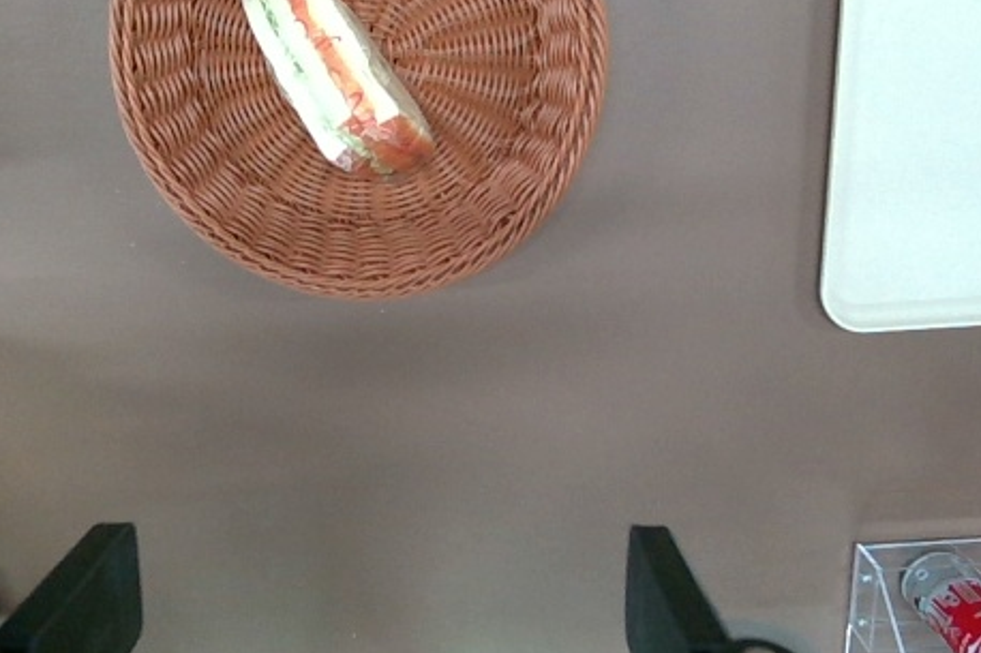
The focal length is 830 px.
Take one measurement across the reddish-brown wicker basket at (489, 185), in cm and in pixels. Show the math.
Actual size ≈ 29.1 cm
Edge pixels: (110, 42), (607, 42)
Apparent size = 607 - 110 = 497 px
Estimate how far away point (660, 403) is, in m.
0.612
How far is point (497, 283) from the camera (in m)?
0.586
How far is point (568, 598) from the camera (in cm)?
66.1
